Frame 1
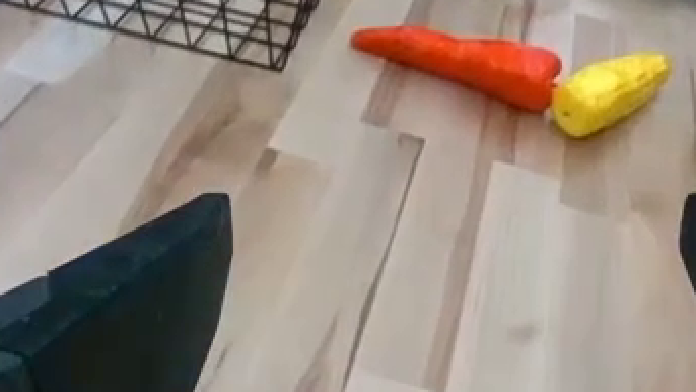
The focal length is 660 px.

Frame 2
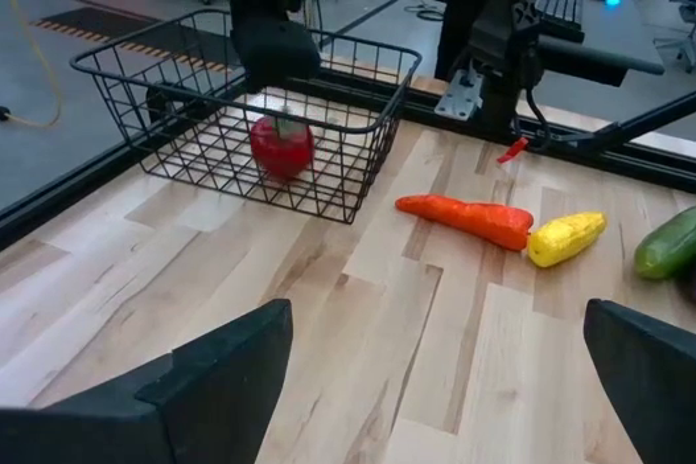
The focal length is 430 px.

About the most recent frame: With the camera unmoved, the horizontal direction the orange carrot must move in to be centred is left.
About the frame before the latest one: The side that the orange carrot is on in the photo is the right.
